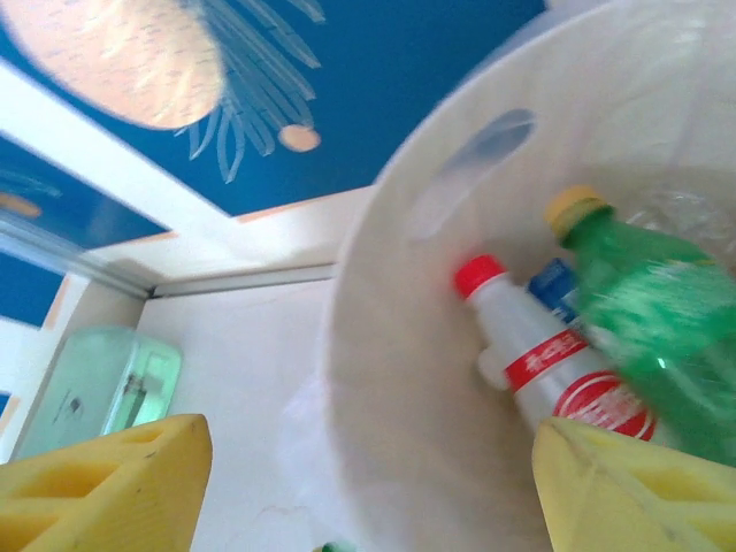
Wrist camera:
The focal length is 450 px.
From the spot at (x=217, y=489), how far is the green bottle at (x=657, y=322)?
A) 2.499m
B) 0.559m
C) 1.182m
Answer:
B
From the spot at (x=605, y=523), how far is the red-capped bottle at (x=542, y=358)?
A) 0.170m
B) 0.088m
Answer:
A
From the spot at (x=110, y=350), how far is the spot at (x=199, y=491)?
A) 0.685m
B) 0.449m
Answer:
A
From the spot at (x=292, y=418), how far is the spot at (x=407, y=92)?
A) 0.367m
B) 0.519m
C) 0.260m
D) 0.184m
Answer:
C
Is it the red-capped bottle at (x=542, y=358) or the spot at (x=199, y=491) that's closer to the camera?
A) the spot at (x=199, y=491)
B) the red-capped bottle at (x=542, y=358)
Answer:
A
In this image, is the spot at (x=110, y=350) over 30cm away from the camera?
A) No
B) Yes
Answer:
B
